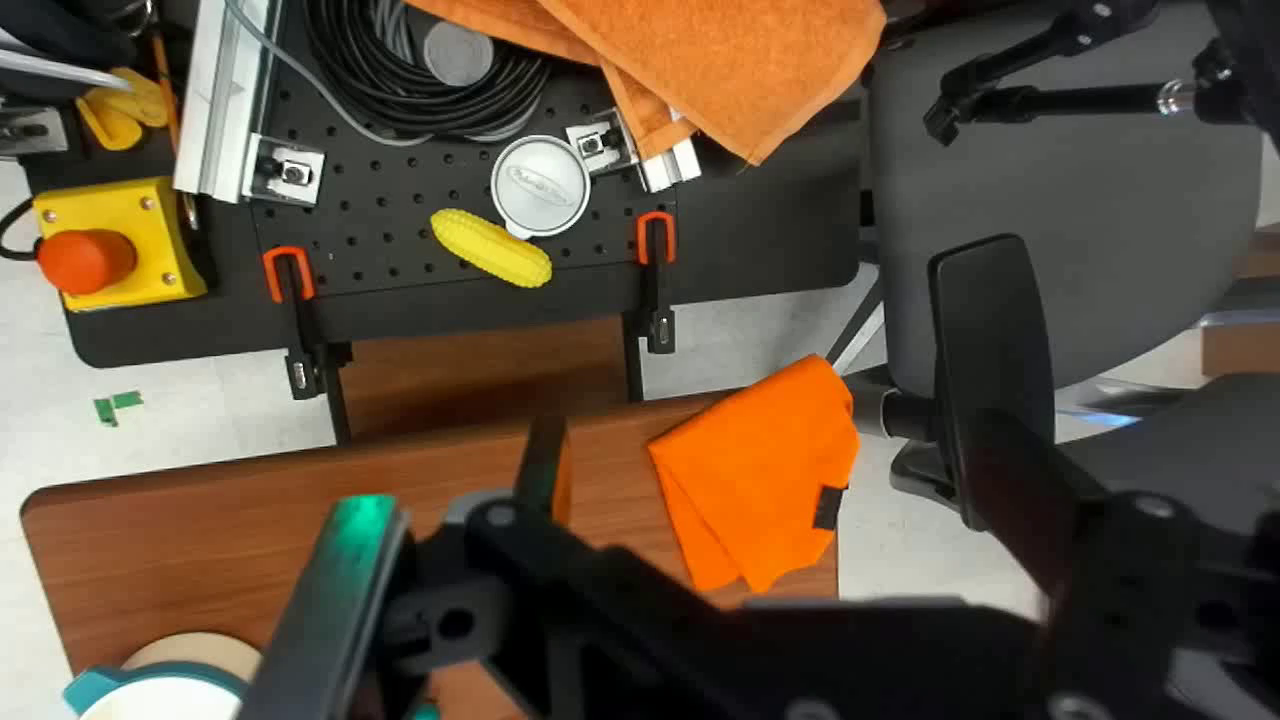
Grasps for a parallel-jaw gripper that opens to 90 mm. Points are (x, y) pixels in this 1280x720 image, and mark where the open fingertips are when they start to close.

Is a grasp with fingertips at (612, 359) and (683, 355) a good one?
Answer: No

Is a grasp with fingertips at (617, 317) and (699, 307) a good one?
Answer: Yes

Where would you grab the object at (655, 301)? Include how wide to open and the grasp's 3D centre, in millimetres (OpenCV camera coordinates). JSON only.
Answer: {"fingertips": [[632, 284], [678, 282]], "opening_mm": 36, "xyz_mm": [12, -61, 567]}

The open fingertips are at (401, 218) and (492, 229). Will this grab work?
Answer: No

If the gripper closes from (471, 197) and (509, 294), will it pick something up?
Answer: Yes

